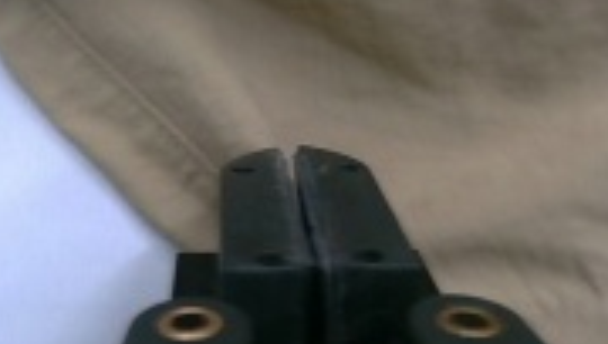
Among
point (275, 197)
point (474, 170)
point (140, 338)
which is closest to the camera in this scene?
point (140, 338)

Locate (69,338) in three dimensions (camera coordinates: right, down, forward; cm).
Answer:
(-3.4, 2.4, 10.2)

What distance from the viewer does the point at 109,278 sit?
107mm

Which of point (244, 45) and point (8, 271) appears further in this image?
point (244, 45)

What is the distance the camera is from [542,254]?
116 mm

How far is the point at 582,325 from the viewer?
109mm

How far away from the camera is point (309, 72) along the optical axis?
0.132 meters

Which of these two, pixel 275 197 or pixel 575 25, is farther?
pixel 575 25

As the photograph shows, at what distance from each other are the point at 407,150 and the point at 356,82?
0.016 m

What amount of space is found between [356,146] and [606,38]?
4.9cm

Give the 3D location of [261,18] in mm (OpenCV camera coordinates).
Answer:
(-8, -27, 136)

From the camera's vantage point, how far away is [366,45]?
135 millimetres

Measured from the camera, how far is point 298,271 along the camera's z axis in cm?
8.5

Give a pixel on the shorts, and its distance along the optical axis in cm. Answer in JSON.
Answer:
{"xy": [481, 59], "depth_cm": 13.5}

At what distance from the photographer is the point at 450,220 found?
118mm

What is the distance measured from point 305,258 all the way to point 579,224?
0.171ft

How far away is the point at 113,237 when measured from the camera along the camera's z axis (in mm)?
111
